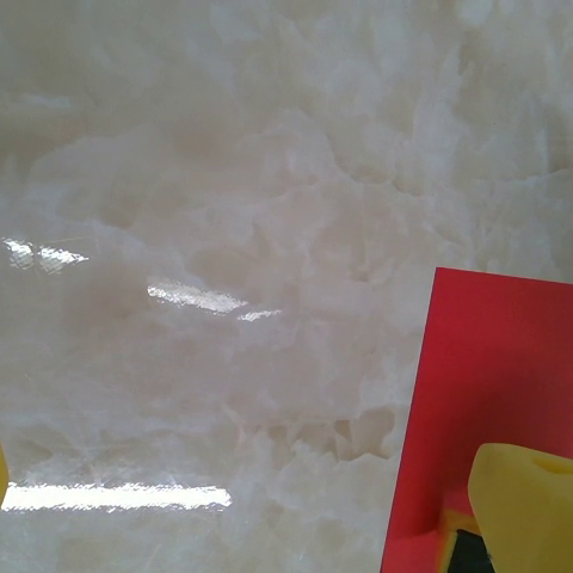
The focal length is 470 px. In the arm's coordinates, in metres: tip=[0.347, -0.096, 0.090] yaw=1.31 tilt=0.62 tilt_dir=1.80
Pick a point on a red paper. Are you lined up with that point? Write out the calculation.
Red paper: pixel (510, 349)
Going straight down, the gripper lands at: (115, 357)
Gap right in the image ≈ 0.230 m
Gap up in the image ≈ -0.032 m
Image right, in the arm's axes = (cos(yaw), sin(yaw)) = (cos(1.31), sin(1.31)) = (0.258, 0.966)
Image up, in the arm's axes = (-sin(yaw), cos(yaw)) = (-0.966, 0.258)
Move = gap right × image right + gap up × image up = 0.230 × (0.258, 0.966) + (-0.032) × (-0.966, 0.258) = (0.090, 0.214) m
Target = tip + move = (0.347, -0.096) + (0.090, 0.214) = (0.437, 0.118) m
Distance to move = √(0.090² + 0.214²) = 0.232 m
Lined up (within 0.02 m)? 0.232 ≥ 0.02, so no
